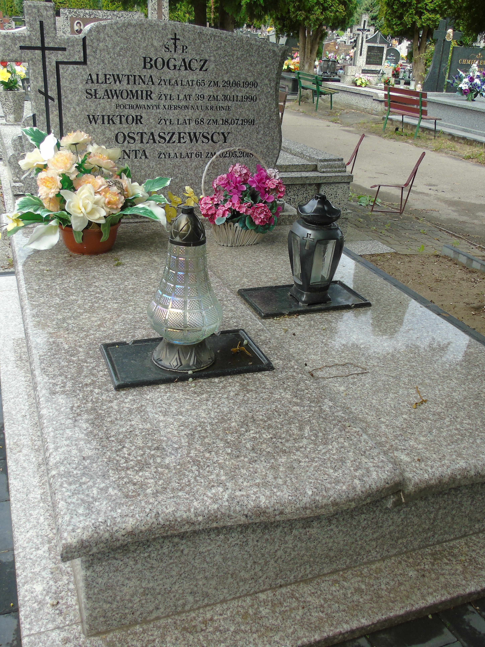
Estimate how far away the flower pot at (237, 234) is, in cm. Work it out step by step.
Edges: (214, 236), (264, 233)
True span ≈ 25.7 cm
Span in pixels = √((264 - 214)² + (236 - 233)²) = 50 px
Focal length ≈ 620 px
Distance from the camera = focal length × true span / span in pixels = 620 × 25.7 / 50 = 318.7 cm
